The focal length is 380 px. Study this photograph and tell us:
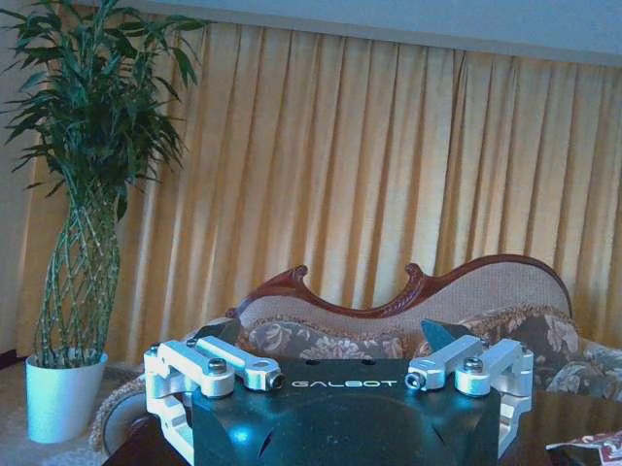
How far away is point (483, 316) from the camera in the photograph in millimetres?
1688

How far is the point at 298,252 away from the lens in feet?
8.043

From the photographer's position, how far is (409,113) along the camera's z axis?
244.2 centimetres

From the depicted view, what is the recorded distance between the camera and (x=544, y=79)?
2.464 m

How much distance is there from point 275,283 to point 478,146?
1594 millimetres

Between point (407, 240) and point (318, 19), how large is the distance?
142.7cm

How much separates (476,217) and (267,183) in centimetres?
136.9

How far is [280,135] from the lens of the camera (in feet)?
8.059

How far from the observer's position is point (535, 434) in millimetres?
546

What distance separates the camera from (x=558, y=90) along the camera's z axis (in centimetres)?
246.1

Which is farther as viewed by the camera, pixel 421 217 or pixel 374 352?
pixel 421 217

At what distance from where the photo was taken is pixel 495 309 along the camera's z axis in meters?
1.733

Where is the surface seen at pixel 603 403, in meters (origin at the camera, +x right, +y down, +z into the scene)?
(0.541, 0.311, 0.708)

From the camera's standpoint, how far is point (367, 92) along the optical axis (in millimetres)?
2446

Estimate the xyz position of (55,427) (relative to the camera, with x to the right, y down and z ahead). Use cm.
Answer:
(-114.6, 85.1, 168.9)

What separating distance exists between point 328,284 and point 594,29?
1.993m

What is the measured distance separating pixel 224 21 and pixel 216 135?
716 millimetres

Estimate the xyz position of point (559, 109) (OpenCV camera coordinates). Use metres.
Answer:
(1.594, -0.830, 2.459)

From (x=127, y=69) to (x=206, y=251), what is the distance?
112.7 cm

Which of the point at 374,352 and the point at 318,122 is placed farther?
the point at 318,122
